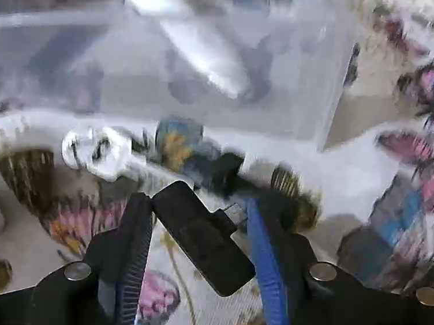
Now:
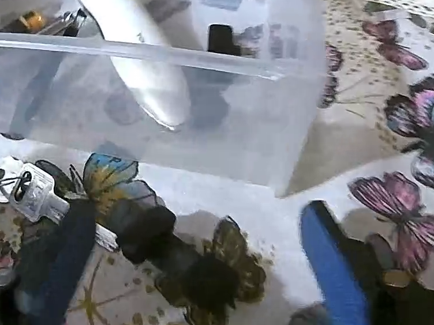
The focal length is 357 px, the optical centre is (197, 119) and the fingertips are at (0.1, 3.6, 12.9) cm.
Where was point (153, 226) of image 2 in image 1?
[225, 165]
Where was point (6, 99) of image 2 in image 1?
[72, 84]
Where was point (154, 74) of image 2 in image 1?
[213, 49]
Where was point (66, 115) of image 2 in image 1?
[132, 95]
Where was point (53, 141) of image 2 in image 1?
[121, 117]
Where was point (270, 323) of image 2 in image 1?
[325, 246]
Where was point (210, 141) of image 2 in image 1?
[264, 102]
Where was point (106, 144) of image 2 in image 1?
[172, 116]
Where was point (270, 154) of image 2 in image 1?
[312, 114]
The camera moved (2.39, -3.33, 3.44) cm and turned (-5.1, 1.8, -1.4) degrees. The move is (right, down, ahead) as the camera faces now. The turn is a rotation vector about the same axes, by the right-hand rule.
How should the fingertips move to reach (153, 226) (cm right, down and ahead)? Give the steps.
Match in image 1: (225, 165)
Lens distortion: small
Corrected for the turn = (225, 165) rotated by (5.1, -1.8, 1.4) degrees = (213, 133)
Disparity in y = 133 - 226 = -93 px
Pixels from centre = 133 - 119 = 14 px
Depth = (focal length * move down - pixels from centre * move ahead) / disparity = (357 * (-3.33) - 14 * 3.44) / (-93) = (-1188.81 - 48.16) / (-93) = -1236.97 / (-93) = 13.3 cm
Right of the camera = (x - centre x) * depth / focal length = (153 - 197) * 13.3 / 357 = -1.6 cm
Down from the camera = (y - centre y) * depth / focal length = (226 - 119) * 13.3 / 357 = 4.0 cm
From the fingertips = (right, down, depth) - fingertips = (-1.6, 4.0, 13.3) - (0.1, 3.6, 12.9) = (-1.7, 0.4, 0.4) cm
Would closing now pinch that exact spot? yes
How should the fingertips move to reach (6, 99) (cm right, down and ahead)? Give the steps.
Match in image 1: (72, 84)
Lens distortion: too large to triangulate
Depth by eye ~ 14.7 cm
Right of the camera ~ -8.8 cm
Down from the camera ~ -0.9 cm
From the fingertips = (right, down, depth) - fingertips = (-8.8, -0.9, 14.7) - (0.1, 3.6, 12.9) = (-8.9, -4.5, 1.8) cm
Would closing now pinch that exact spot? no
